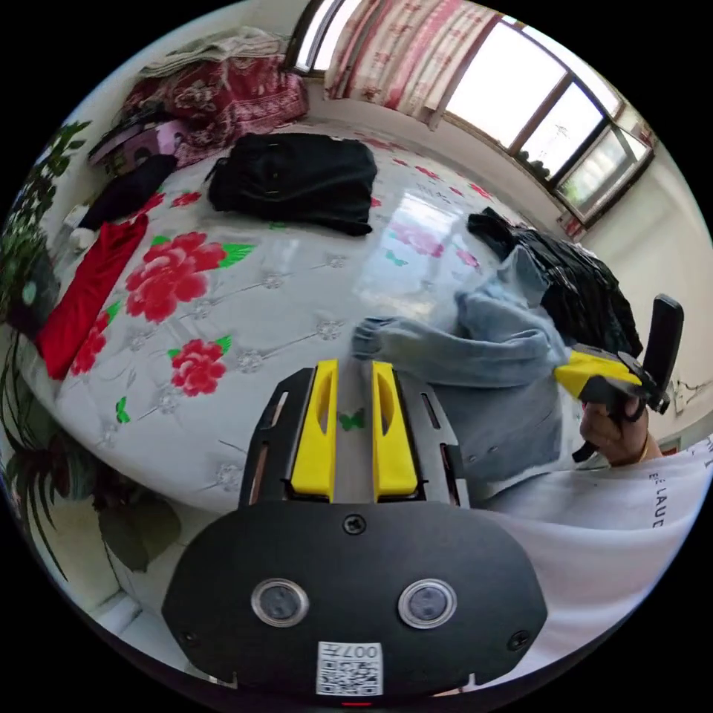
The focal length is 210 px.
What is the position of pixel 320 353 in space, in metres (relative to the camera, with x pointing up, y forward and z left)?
(0.012, 0.280, 0.053)

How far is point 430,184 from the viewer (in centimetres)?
70.5

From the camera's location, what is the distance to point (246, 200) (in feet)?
0.968

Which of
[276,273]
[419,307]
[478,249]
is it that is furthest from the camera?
[478,249]

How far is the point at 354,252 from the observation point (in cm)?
36.9

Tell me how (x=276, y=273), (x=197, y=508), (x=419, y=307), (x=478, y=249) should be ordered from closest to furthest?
(x=197, y=508)
(x=276, y=273)
(x=419, y=307)
(x=478, y=249)

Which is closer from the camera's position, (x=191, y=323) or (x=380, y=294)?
(x=191, y=323)

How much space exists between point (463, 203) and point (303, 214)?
831 millimetres

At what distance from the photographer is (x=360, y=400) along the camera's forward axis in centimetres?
27.4

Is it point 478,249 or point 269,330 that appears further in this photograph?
point 478,249

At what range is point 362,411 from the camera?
0.269 m

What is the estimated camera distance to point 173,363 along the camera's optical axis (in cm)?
21.2

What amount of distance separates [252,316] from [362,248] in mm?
251

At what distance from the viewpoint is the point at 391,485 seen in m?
0.062

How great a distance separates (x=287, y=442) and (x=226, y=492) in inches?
8.18

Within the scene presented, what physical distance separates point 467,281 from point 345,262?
31.0 centimetres

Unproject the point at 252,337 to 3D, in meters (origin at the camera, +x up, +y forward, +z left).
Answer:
(0.033, 0.259, 0.143)

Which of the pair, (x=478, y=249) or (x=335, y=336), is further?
(x=478, y=249)

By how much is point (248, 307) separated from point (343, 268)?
174 millimetres

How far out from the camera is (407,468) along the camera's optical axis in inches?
2.63

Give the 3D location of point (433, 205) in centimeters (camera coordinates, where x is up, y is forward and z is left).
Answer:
(55.9, 59.7, -26.2)

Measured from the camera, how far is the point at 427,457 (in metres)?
0.070

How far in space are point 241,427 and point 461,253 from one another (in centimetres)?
64.1
